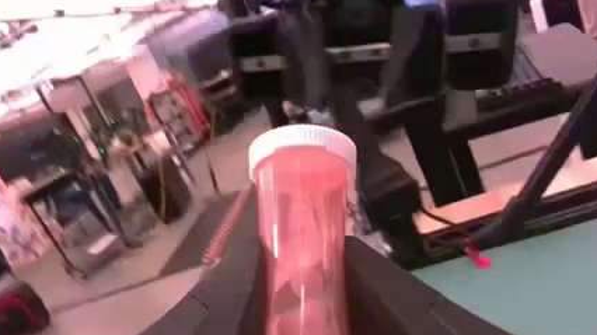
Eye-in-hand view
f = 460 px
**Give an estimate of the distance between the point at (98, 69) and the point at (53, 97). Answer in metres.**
roughly 0.53 m

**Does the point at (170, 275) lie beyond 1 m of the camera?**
yes

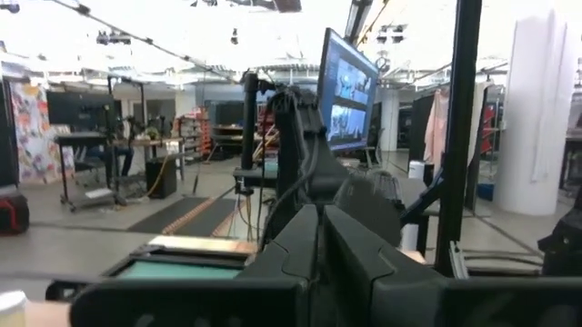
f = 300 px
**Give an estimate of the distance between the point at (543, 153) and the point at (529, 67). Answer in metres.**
roughly 1.01 m

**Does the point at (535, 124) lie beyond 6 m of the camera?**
no

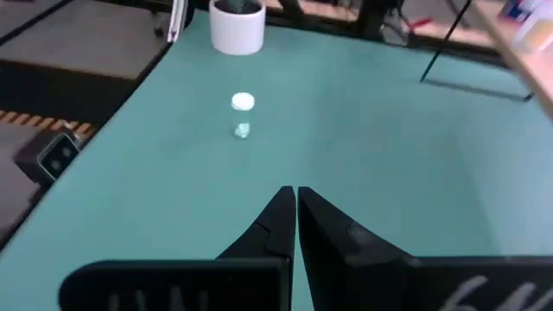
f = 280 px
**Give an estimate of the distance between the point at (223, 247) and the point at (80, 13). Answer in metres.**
roughly 2.75 m

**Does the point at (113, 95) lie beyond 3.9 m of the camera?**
no

